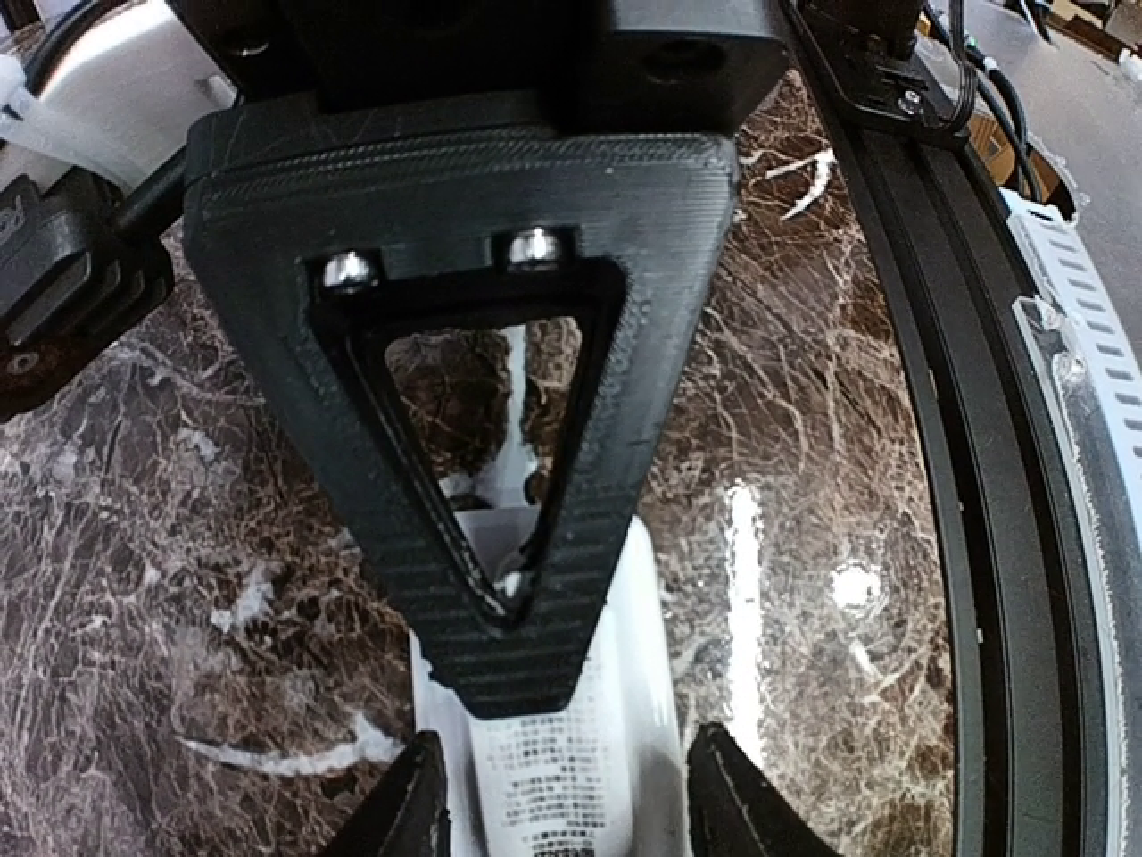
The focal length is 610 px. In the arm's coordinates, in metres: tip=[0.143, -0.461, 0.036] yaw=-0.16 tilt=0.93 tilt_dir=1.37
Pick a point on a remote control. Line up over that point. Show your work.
Remote control: at (575, 759)
Where the gripper would land: (570, 755)
Offset right in the image ≈ 0.001 m
Offset up in the image ≈ -0.001 m
Image right, in the arm's axes = (cos(yaw), sin(yaw)) = (cos(-0.16), sin(-0.16)) = (0.987, -0.159)
Image up, in the arm's axes = (-sin(yaw), cos(yaw)) = (0.159, 0.987)
Move = offset right × image right + offset up × image up = 0.001 × (0.987, -0.159) + (-0.001) × (0.159, 0.987) = (0.001, -0.001) m
New position = tip + move = (0.143, -0.461) + (0.001, -0.001) = (0.144, -0.462) m
Distance to move = √(0.001² + (-0.001)²) = 0.001 m
Lined up already (within 0.02 m)? 0.001 < 0.02, so yes
